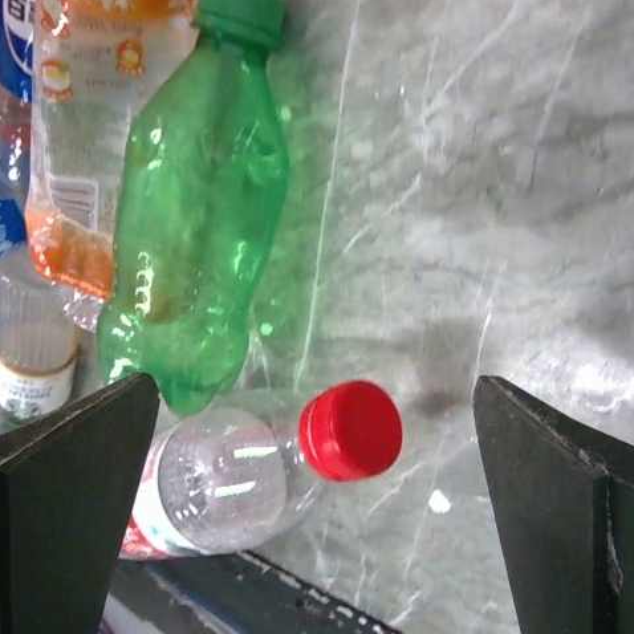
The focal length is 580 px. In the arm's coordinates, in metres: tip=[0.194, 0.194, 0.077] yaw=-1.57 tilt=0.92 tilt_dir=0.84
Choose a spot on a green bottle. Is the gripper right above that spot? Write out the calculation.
Green bottle: pixel (204, 183)
Spot straight below the gripper: (458, 325)
Error right in the picture: about -0.075 m
Error up in the picture: about 0.045 m
Picture right, in the arm's axes = (cos(yaw), sin(yaw)) = (cos(-1.57), sin(-1.57)) = (0.001, -1.000)
Picture up, in the arm's axes = (-sin(yaw), cos(yaw)) = (1.000, 0.001)
Move = error right * picture right + error up * picture up = -0.075 * (0.001, -1.000) + 0.045 * (1.000, 0.001) = (0.045, 0.075) m
Target = tip + move = (0.194, 0.194) + (0.045, 0.075) = (0.239, 0.269) m
Distance to move = sqrt(0.045^2 + 0.075^2) = 0.087 m
Lined up (within 0.02 m)? 0.087 >= 0.02, so no
